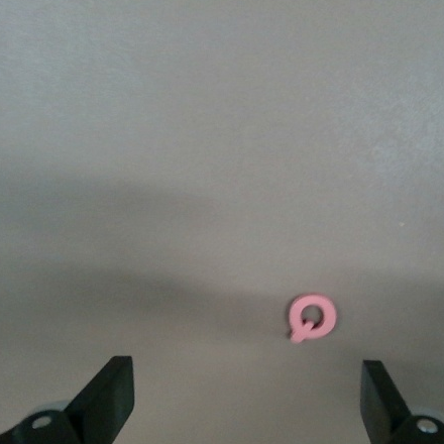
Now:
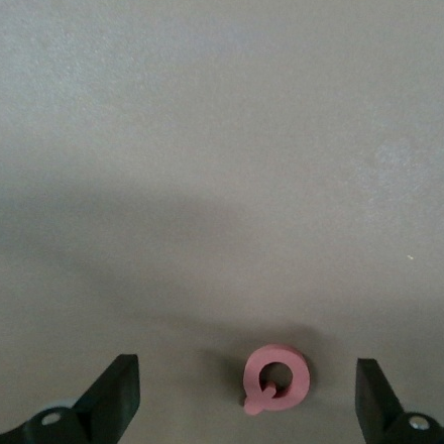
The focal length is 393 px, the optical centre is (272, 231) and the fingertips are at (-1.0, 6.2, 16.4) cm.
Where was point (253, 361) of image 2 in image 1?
[294, 306]
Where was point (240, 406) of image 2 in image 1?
[287, 338]
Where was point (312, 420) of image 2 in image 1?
[340, 343]
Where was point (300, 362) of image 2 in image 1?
[329, 304]
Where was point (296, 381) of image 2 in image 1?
[327, 316]
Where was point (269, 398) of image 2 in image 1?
[309, 330]
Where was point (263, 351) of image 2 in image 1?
[301, 298]
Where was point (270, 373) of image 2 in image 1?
[307, 312]
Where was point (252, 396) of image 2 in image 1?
[296, 330]
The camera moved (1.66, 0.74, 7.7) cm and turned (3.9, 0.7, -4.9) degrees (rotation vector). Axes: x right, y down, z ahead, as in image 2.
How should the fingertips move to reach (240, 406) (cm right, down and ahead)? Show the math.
In image 1: (287, 338)
Lens distortion: small
Without the rotation = (287, 338) rotated by (-3.9, -0.7, 4.9) degrees = (272, 368)
Disparity in y = 368 - 406 = -38 px
Pixels from centre = 368 - 231 = 137 px
Depth = (focal length × move down - pixels from centre × move ahead) / disparity = (393 × 0.74 - 137 × 7.7) / (-38) = (290.82 - 1054.9) / (-38) = -764.08 / (-38) = 20.1 cm
Right of the camera = (x - centre x) × depth / focal length = (240 - 272) × 20.1 / 393 = -1.6 cm
Down from the camera = (y - centre y) × depth / focal length = (406 - 231) × 20.1 / 393 = 9.0 cm
Offset = (right, down, depth) - fingertips = (-1.6, 9.0, 20.1) - (-1.0, 6.2, 16.4) = (-0.6, 2.8, 3.7) cm
Between the fingers? no
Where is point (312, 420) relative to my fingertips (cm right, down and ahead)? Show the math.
In image 1: (340, 343)
Lens distortion: small
Without the rotation = (340, 343) rotated by (-3.9, -0.7, 4.9) degrees = (325, 378)
Disparity in y = 378 - 420 = -42 px
Pixels from centre = 378 - 231 = 147 px
Depth = (focal length × move down - pixels from centre × move ahead) / disparity = (393 × 0.74 - 147 × 7.7) / (-42) = (290.82 - 1131.9) / (-42) = -841.08 / (-42) = 20.0 cm
Right of the camera = (x - centre x) × depth / focal length = (312 - 272) × 20.0 / 393 = 2.0 cm
Down from the camera = (y - centre y) × depth / focal length = (420 - 231) × 20.0 / 393 = 9.6 cm
Offset = (right, down, depth) - fingertips = (2.0, 9.6, 20.0) - (-1.0, 6.2, 16.4) = (3.0, 3.4, 3.6) cm
Between the fingers? no
